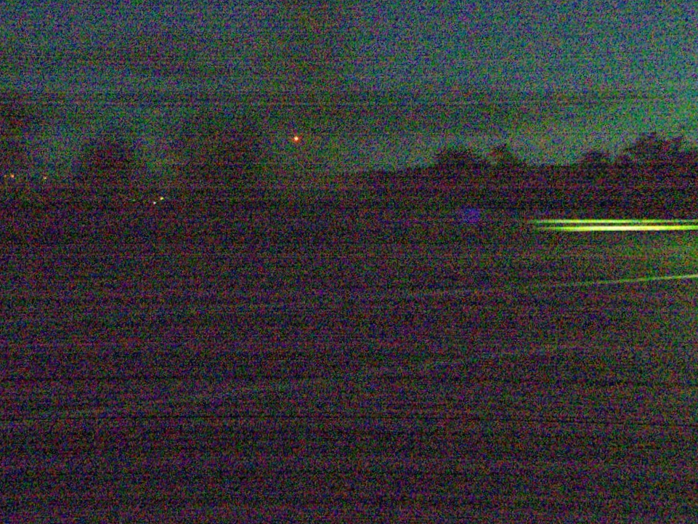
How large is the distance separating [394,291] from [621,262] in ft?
24.5

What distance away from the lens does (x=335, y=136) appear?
13.2 meters

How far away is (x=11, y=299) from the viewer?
28.9ft

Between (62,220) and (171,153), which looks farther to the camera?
(171,153)

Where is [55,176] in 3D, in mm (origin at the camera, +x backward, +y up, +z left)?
(-31201, 3682, 13421)

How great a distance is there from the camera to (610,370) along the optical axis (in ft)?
23.1

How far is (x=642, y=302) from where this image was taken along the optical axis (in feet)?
38.7

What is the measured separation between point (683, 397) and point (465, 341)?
2288 millimetres

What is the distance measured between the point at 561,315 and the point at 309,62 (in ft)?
19.8

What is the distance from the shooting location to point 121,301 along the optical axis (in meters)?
9.68

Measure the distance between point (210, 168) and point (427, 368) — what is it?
1206 inches

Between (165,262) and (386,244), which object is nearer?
(165,262)

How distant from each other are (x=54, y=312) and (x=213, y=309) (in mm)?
2036

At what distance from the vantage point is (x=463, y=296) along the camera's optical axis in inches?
461

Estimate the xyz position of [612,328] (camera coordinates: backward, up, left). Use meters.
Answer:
(-9.27, -0.76, -3.16)

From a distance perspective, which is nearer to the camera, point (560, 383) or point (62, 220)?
point (560, 383)

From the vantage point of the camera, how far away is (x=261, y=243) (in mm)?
11339

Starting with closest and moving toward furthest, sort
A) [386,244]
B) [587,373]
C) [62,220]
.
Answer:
[587,373] < [62,220] < [386,244]

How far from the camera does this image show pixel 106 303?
9.32 metres

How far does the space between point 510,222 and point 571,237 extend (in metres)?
1.84

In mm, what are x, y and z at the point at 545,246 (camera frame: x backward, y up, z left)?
(-15528, 345, -4024)

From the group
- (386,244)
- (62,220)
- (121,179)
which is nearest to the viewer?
(62,220)

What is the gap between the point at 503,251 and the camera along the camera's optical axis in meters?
14.7
